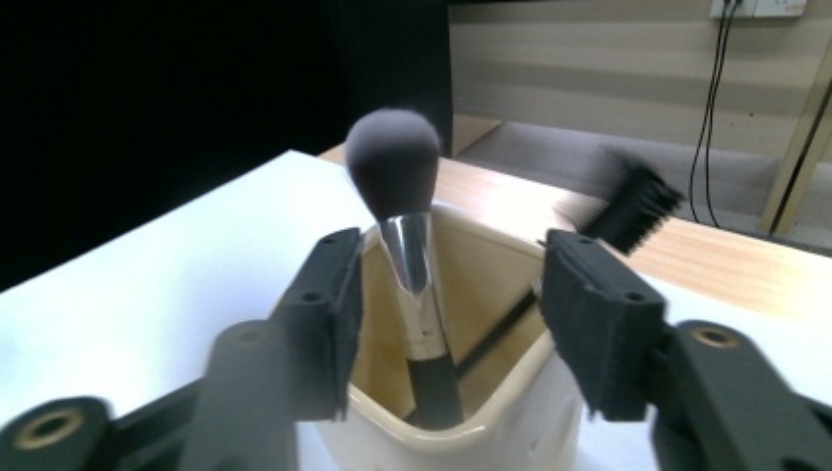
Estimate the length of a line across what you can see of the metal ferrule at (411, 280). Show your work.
Real span: about 4.0 cm
Endpoints: (403, 217), (422, 357)
Apparent span = sqrt((422 - 403)^2 + (357 - 217)^2) = 141 px
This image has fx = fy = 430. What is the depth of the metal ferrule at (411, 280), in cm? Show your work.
Depth = focal length * real span / apparent span = 430 * 4.0 / 141 = 12.2 cm
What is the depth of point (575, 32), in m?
1.230
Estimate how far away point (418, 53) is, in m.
1.063
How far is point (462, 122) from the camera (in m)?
1.700
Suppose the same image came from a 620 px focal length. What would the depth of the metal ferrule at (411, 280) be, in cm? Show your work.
Depth = focal length * real span / apparent span = 620 * 4.0 / 141 = 17.6 cm
